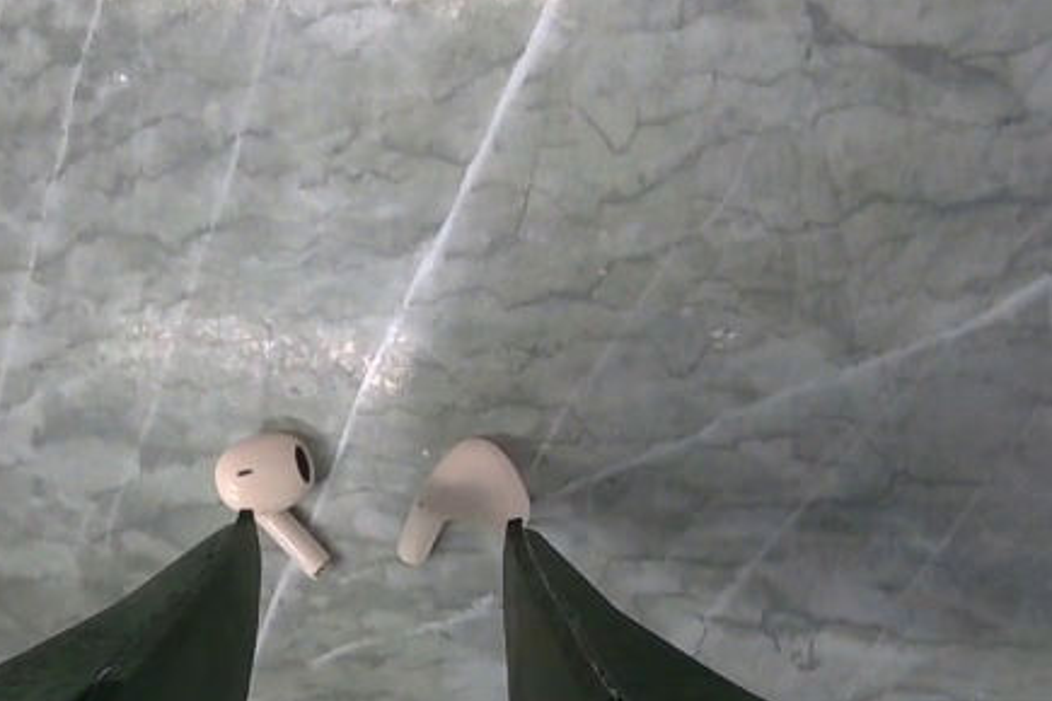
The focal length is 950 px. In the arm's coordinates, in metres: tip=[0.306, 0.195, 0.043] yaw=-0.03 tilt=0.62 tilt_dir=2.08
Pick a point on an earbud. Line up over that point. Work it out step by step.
Earbud: pixel (267, 470)
Where the gripper would land: (440, 478)
Gap right in the picture ≈ -0.031 m
Gap up in the picture ≈ 0.000 m
Picture right, in the arm's axes = (cos(yaw), sin(yaw)) = (cos(-0.03), sin(-0.03)) = (1.000, -0.030)
Picture up, in the arm's axes = (-sin(yaw), cos(yaw)) = (0.030, 1.000)
Move = gap right × picture right + gap up × picture up = -0.031 × (1.000, -0.030) + 0.000 × (0.030, 1.000) = (-0.031, 0.001) m
Goal = tip + move = (0.306, 0.195) + (-0.031, 0.001) = (0.275, 0.196) m
Distance to move = √((-0.031)² + 0.001²) = 0.031 m
Already lined up (within 0.02 m)? 0.031 ≥ 0.02, so no
